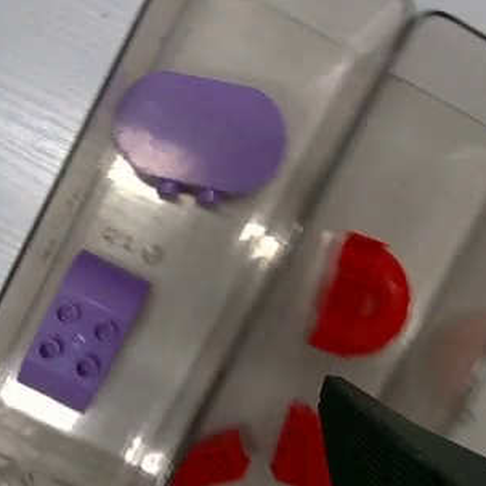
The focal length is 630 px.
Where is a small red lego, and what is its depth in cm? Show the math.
Pixel: (218, 459)
Edges: (175, 473), (243, 450)
Apparent span = sqrt((243 - 175)**2 + (473 - 450)**2) = 72 px
True span ~ 3.0 cm
Depth = focal length * true span / apparent span = 630 * 3.0 / 72 = 26.2 cm
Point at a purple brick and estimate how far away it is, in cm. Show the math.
Pixel: (95, 307)
Edges: (50, 397), (116, 265)
Apparent span = sqrt((116 - 50)**2 + (397 - 265)**2) = 148 px
True span ~ 6.0 cm
Depth = focal length * true span / apparent span = 630 * 6.0 / 148 = 25.5 cm
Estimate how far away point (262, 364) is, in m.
0.269
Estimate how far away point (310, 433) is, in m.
0.258
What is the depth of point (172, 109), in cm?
22.2
